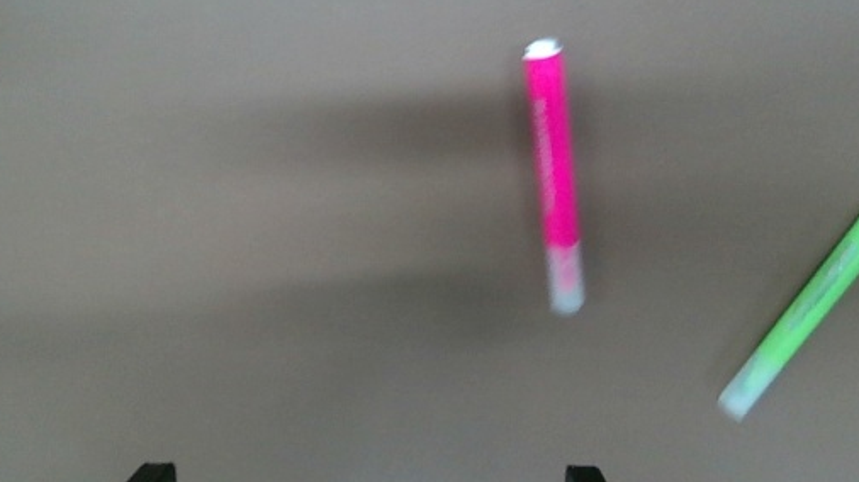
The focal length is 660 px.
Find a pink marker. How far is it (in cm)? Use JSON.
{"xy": [542, 61], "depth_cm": 29.2}
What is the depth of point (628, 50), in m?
0.295
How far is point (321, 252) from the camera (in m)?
0.327
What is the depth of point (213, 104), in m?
0.299
